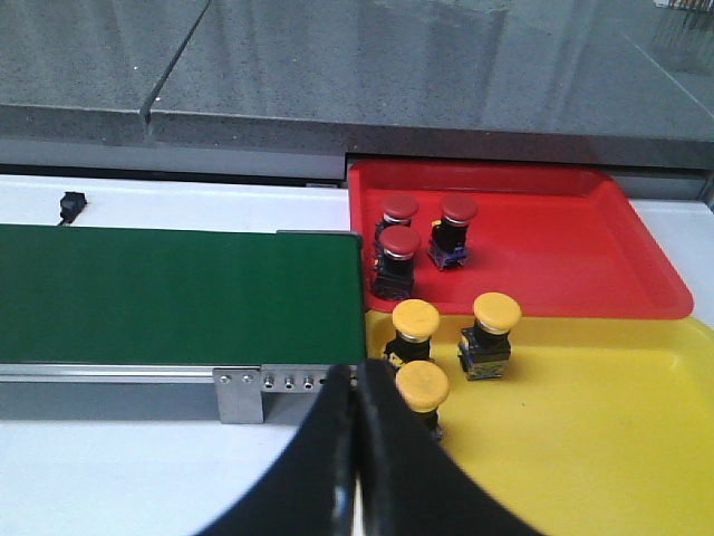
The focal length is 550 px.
how much deeper in the frame is point (146, 107) than point (415, 380) 22.5 cm
Compute the depth of point (372, 126) in camera coordinates. 61.7 cm
does point (605, 163) sit closer to the lens than point (677, 428) does
Write 1 for yes and 0 for no. 0
Point (630, 86) is how far from the camera? 73.7 cm
i need the depth for point (406, 501) 6.6 cm
How far is point (630, 86) to point (605, 163)? 15.8 cm
